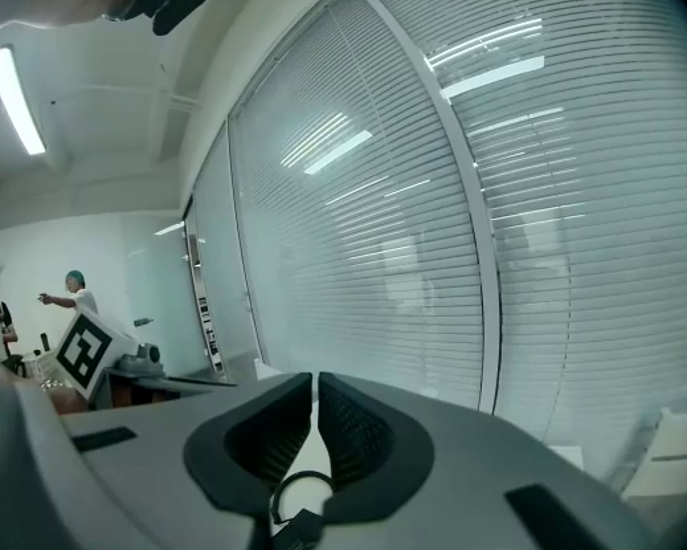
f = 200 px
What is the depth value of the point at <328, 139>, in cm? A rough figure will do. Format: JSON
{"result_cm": 60}
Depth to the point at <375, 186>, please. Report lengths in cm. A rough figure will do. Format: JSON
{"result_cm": 53}
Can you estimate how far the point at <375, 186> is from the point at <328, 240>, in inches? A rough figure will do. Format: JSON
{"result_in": 9}
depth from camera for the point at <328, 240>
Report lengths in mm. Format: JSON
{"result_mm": 666}
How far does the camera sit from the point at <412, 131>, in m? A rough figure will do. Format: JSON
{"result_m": 0.44}
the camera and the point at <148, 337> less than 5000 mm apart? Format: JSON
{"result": true}
